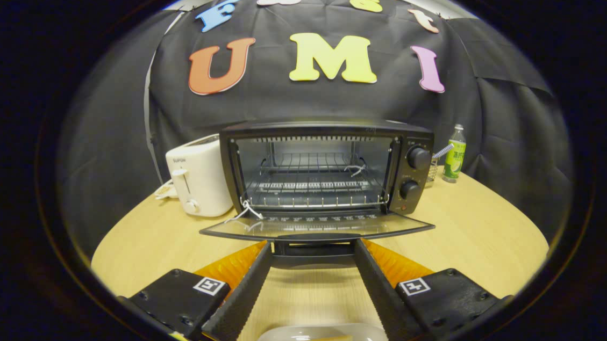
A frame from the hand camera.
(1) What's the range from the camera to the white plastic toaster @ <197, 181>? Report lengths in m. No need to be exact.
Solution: 0.27 meters.
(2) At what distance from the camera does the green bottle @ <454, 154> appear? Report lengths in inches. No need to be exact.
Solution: 15 inches.
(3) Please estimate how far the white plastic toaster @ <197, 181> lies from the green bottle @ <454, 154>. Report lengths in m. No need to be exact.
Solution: 0.64 meters.
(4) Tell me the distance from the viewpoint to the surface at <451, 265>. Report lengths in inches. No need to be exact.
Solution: 6 inches.
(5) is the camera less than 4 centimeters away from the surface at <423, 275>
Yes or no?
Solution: No.
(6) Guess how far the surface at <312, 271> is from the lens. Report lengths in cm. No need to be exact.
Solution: 19 centimeters.
